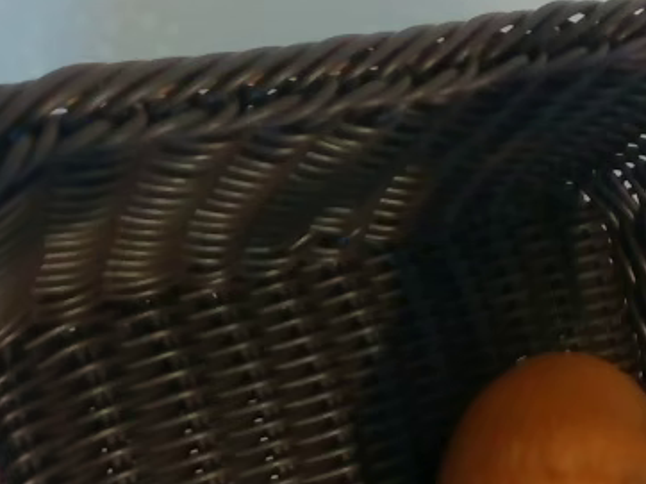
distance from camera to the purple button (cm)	No purple button in this image
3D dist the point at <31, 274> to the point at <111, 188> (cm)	2.3
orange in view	YES
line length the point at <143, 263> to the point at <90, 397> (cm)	2.6
